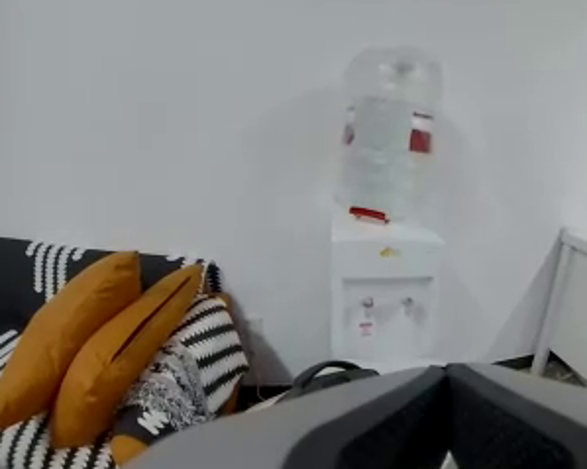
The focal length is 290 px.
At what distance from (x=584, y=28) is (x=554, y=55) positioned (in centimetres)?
26.1

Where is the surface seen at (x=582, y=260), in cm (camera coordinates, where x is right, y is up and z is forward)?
(113.5, -12.8, 80.5)

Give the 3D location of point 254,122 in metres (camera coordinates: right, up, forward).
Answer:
(-0.137, 0.344, 0.953)

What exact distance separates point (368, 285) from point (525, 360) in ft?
3.736

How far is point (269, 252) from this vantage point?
1.061 metres

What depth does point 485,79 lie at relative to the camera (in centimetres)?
81.0

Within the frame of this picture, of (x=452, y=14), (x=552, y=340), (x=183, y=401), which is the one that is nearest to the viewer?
(x=183, y=401)

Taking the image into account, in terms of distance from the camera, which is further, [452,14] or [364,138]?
[452,14]

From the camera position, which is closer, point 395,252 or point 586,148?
point 395,252

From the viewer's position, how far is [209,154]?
99.6cm

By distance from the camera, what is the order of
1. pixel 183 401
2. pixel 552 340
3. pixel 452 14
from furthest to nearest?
pixel 552 340 > pixel 452 14 > pixel 183 401

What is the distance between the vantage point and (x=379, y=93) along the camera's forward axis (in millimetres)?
646

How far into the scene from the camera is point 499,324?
3.501 feet

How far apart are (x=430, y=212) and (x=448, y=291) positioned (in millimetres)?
341

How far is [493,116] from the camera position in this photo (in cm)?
84.1

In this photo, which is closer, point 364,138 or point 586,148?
point 364,138

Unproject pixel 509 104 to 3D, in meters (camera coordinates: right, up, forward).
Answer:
(0.745, 0.495, 0.819)

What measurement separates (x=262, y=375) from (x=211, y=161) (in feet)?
2.688

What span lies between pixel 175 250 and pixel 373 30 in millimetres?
979

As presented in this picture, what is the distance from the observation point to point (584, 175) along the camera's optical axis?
0.840 m

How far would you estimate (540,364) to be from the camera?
1.048 metres

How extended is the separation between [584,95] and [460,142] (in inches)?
26.62

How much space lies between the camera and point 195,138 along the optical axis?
987mm
